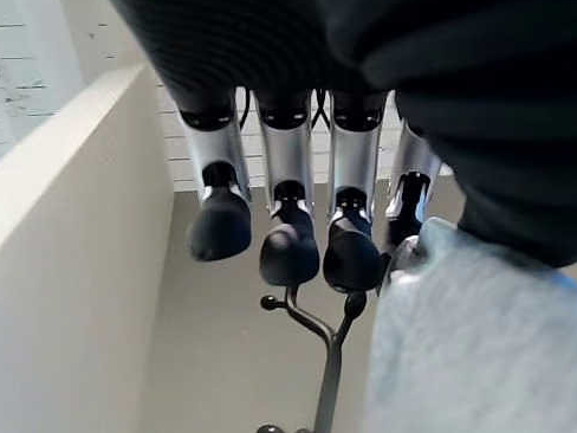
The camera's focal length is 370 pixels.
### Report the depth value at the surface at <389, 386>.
~0.115 metres

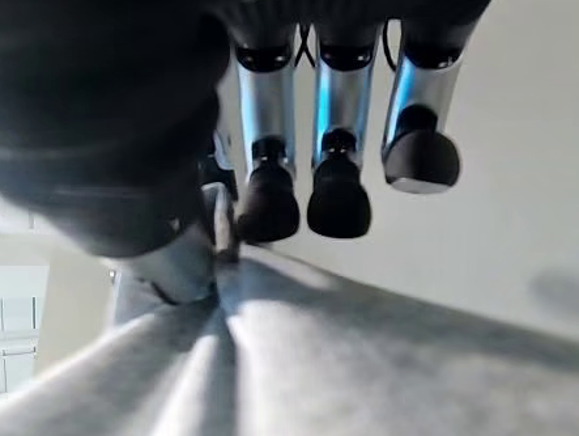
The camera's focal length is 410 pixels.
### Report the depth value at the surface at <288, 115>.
~0.150 metres

